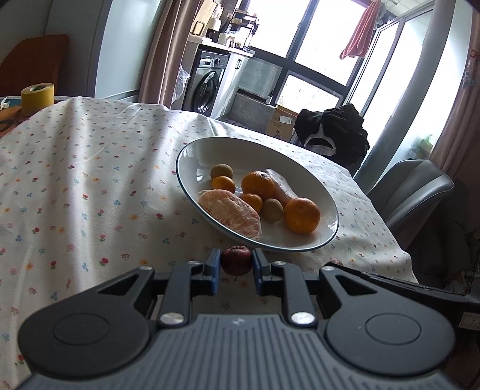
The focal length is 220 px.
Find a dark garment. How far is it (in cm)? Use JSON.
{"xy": [342, 122], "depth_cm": 105.8}
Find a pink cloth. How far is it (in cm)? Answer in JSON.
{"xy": [359, 43], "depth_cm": 135.9}
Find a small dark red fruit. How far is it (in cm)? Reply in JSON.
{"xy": [235, 259], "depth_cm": 13.2}
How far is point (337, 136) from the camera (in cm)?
107.8
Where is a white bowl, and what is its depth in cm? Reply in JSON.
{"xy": [245, 156], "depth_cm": 32.6}
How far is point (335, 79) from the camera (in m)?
2.23
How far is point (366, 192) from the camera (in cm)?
119.0
